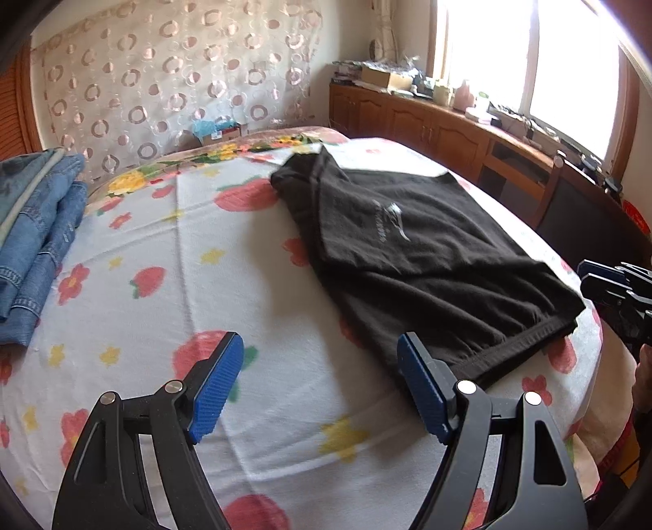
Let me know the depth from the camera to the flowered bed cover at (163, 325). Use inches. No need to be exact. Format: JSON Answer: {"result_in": 6}
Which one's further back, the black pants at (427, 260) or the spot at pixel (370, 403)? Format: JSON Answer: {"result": "black pants at (427, 260)"}
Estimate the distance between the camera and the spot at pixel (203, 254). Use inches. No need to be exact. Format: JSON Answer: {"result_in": 7}
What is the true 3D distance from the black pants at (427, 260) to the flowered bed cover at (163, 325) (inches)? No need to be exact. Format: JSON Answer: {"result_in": 7}
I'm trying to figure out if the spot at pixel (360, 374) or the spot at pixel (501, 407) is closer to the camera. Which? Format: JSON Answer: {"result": "spot at pixel (501, 407)"}
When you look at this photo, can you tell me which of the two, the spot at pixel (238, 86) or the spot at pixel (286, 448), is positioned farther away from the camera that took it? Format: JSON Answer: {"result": "spot at pixel (238, 86)"}
